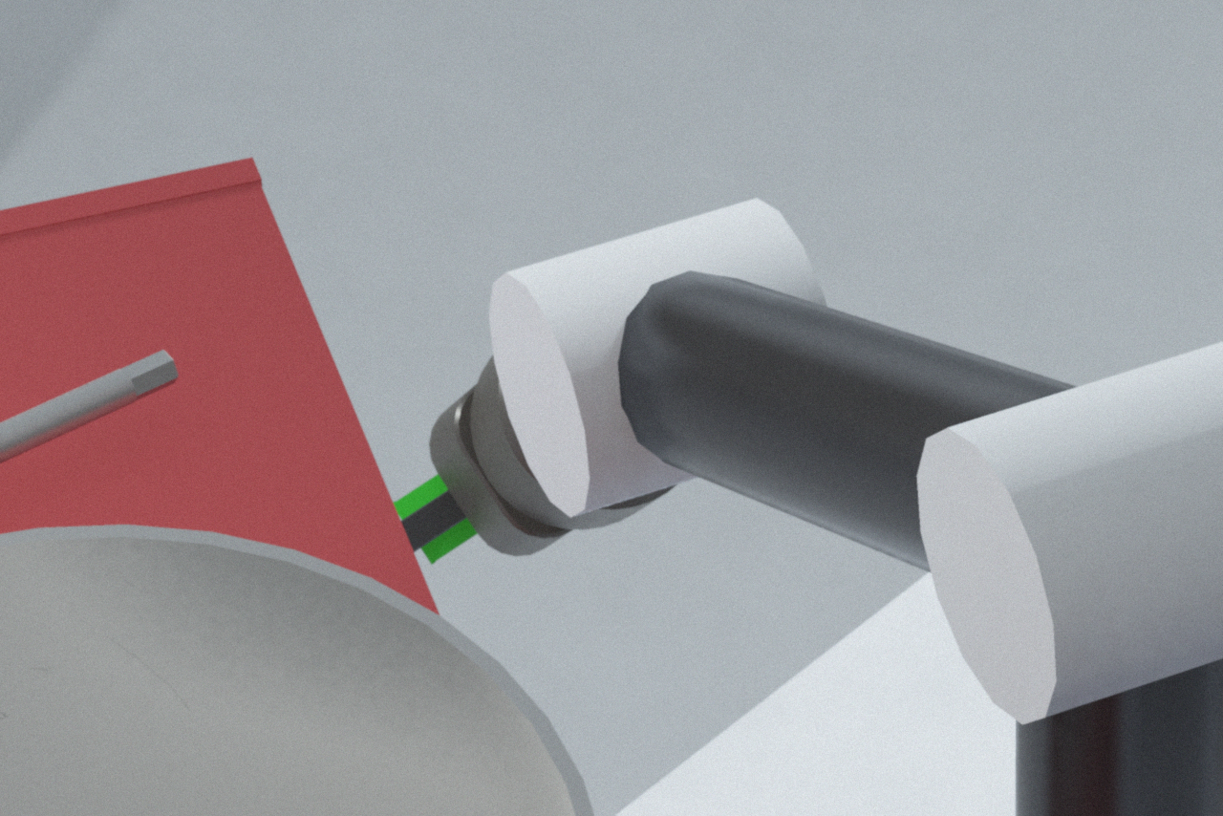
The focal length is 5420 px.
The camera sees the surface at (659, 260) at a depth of 149 centimeters.
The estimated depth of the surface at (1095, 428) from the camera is 122 centimeters.
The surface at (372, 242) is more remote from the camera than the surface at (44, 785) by 221 centimeters.
